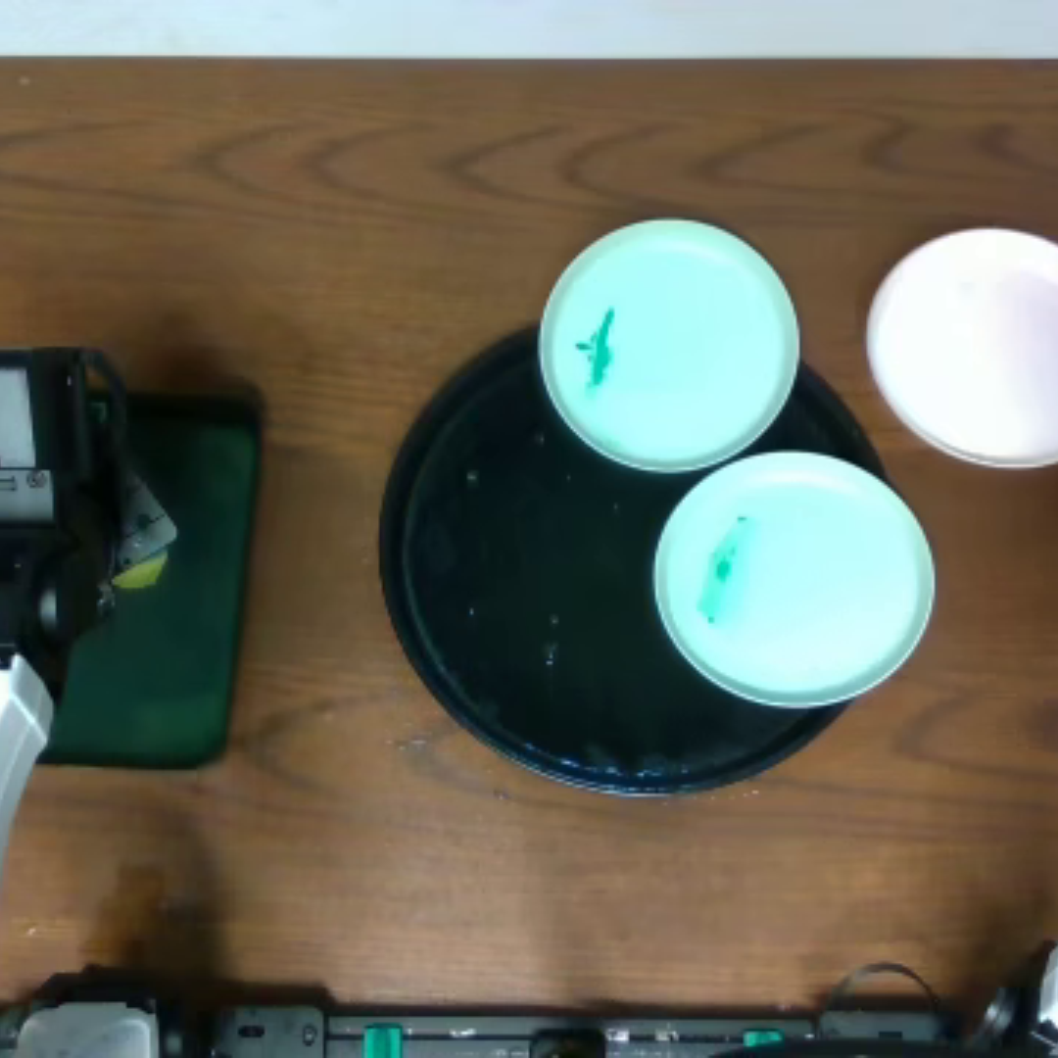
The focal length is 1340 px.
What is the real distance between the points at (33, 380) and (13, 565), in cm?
9.2
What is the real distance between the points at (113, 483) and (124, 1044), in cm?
27.5
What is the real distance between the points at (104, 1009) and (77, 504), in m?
0.258
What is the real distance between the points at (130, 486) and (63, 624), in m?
0.172
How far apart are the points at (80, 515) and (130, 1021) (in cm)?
25.6
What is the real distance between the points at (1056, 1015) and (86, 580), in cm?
51.2
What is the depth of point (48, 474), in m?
0.554
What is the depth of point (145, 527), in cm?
68.9
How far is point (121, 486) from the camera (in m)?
0.683
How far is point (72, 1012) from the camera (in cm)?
67.5
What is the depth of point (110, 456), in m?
0.680
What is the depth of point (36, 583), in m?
0.512
